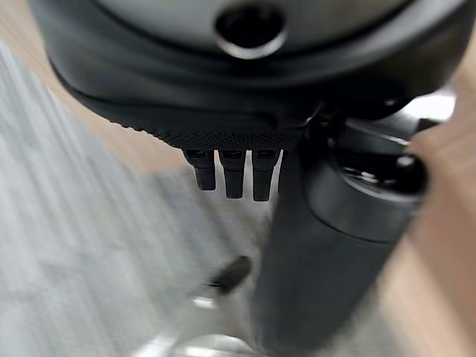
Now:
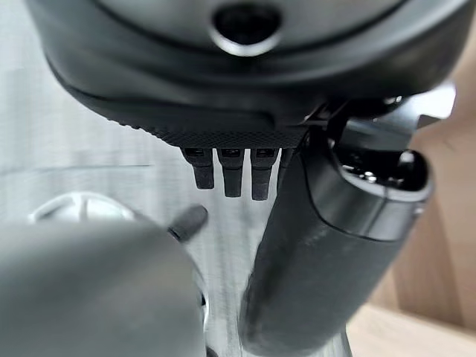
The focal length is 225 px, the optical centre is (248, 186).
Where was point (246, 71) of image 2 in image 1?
on the gripper
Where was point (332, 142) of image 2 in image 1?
on the gripper
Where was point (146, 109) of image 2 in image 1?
on the gripper
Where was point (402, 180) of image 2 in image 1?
on the gripper
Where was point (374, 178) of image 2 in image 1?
on the gripper
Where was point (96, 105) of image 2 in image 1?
on the gripper
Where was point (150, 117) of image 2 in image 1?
on the gripper
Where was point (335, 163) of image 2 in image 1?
on the gripper
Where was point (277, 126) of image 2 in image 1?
on the gripper
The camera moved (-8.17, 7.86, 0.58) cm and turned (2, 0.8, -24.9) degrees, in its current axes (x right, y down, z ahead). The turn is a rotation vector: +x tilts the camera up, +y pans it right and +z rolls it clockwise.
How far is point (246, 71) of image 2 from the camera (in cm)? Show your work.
Same point in image 1: it moves with the camera, so can't triangulate
Estimated depth ≈ 4.7 cm
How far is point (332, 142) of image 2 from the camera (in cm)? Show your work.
Same point in image 1: it moves with the camera, so can't triangulate
Estimated depth ≈ 5.8 cm
